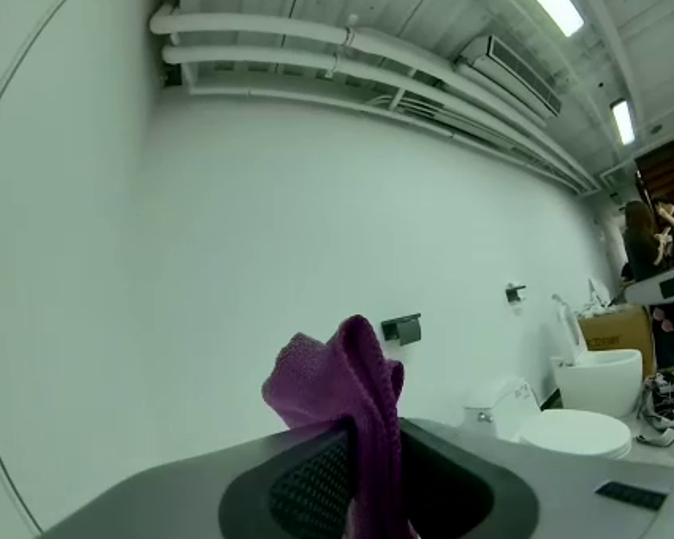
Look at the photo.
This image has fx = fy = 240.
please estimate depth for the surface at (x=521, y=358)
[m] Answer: 1.42 m
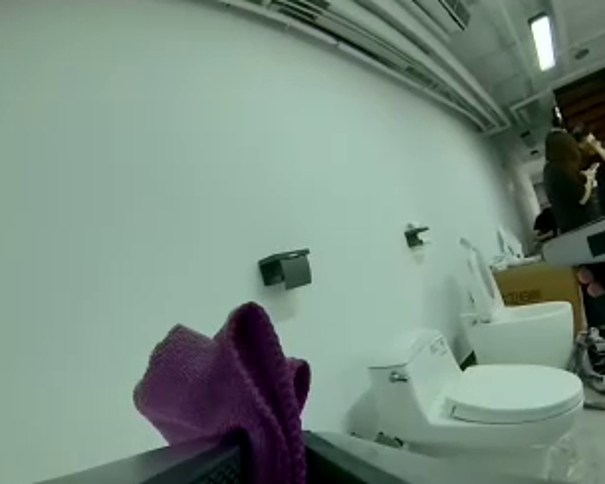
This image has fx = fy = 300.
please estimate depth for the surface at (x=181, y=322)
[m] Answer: 0.86 m
